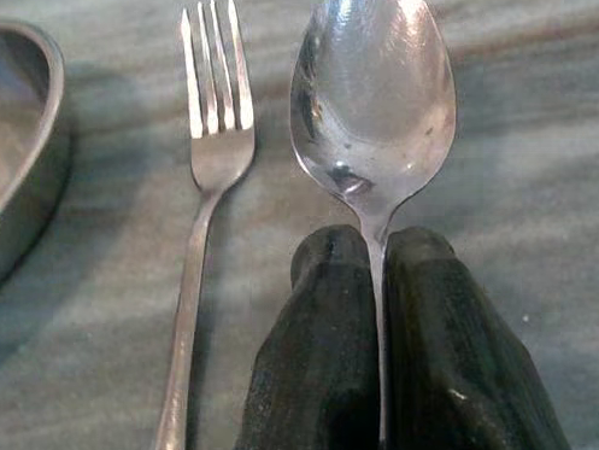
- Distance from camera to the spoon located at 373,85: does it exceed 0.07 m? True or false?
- true
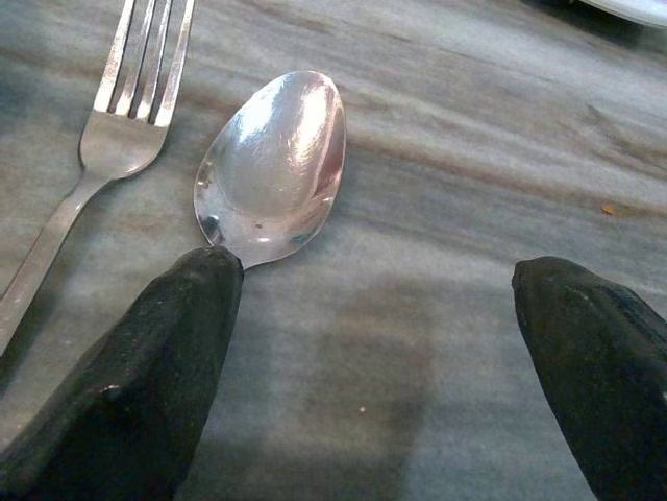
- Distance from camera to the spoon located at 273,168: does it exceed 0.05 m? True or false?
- true
